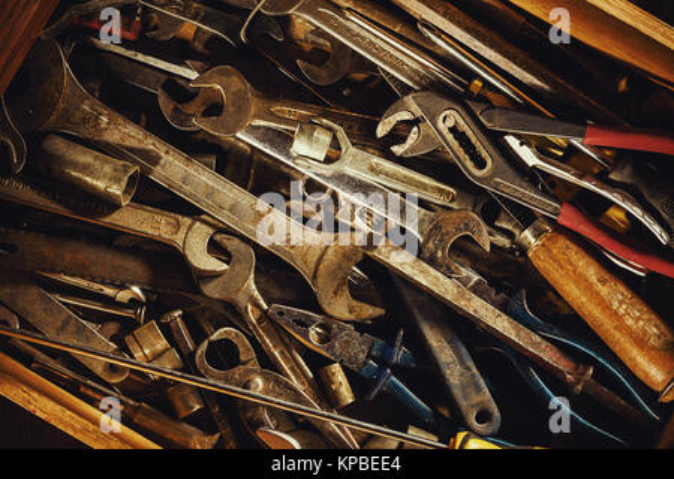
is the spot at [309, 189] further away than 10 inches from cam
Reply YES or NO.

YES.

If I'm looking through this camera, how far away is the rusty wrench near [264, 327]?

Around 21.0 inches.

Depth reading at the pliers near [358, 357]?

Around 21.0 inches.

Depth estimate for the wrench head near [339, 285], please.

Around 20.9 inches.

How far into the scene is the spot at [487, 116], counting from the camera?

Around 20.0 inches.

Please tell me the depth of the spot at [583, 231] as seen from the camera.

Around 20.1 inches.

